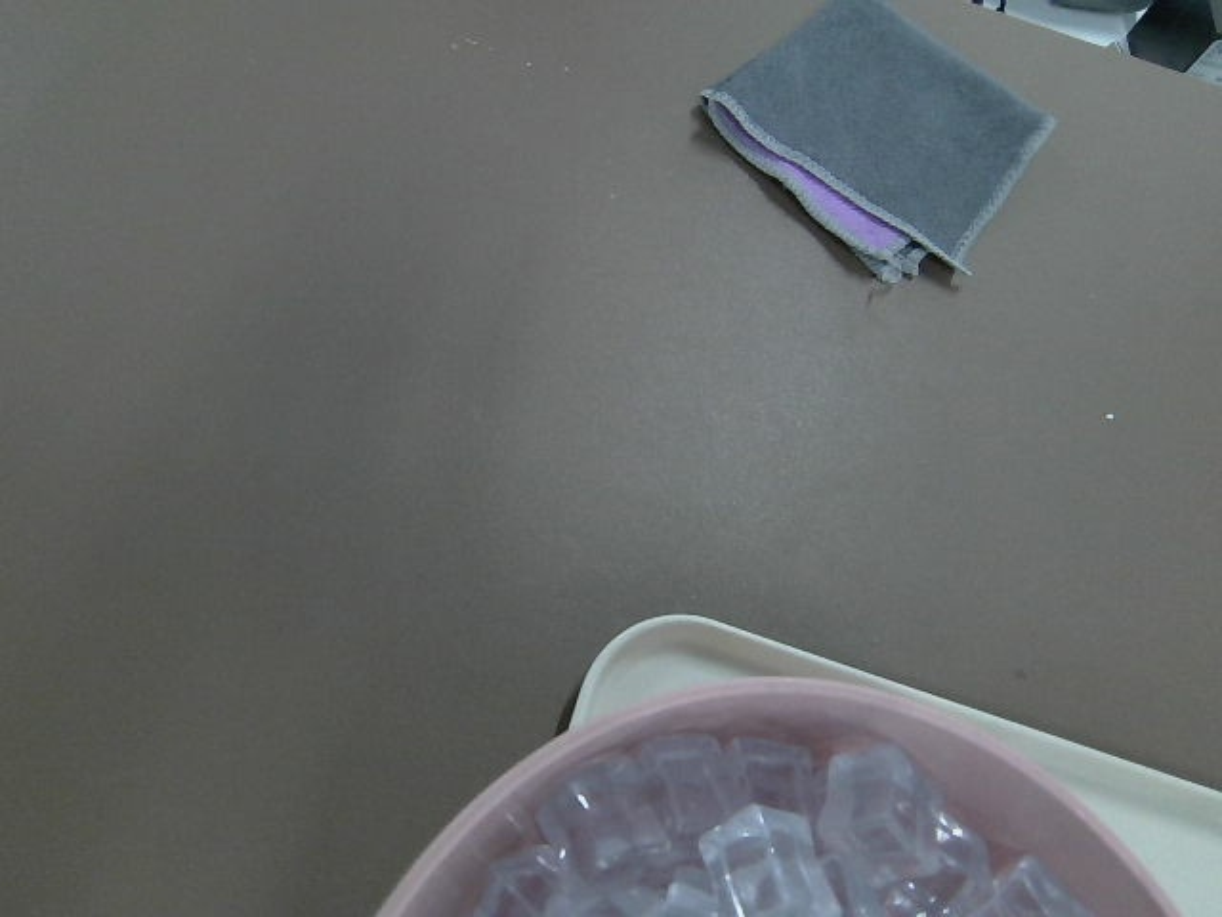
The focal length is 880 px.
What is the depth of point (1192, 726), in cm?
31.8
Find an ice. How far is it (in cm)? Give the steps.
Location: (757, 854)
Opposite edges: (718, 889), (815, 853)
Apparent size = √((815 − 718)² + (889 − 853)²) = 103 px
Physical size ≈ 2.4 cm
Depth = focal length × physical size / apparent size = 880 × 2.4 / 103 = 20.5 cm
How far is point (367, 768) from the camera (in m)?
0.273
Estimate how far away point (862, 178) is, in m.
0.388
